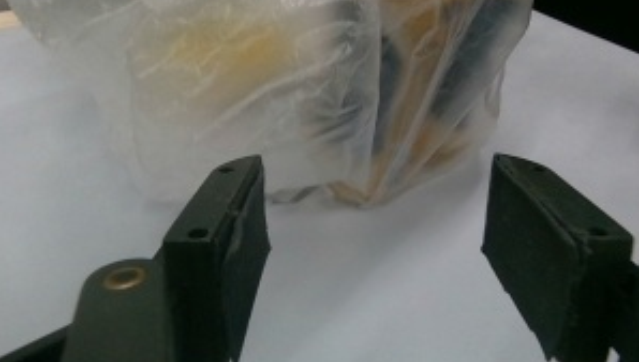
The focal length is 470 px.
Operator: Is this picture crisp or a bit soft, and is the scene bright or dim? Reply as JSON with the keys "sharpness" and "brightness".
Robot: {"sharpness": "soft", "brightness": "dim"}
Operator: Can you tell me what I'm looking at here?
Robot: Two dark gripper fingers are open in front of a cloudy plastic bag holding yellowish, orange-brown and dark items on a pale surface.
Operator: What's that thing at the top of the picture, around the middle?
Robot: a translucent plastic bag with things inside
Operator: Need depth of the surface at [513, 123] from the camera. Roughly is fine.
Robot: about 35 cm
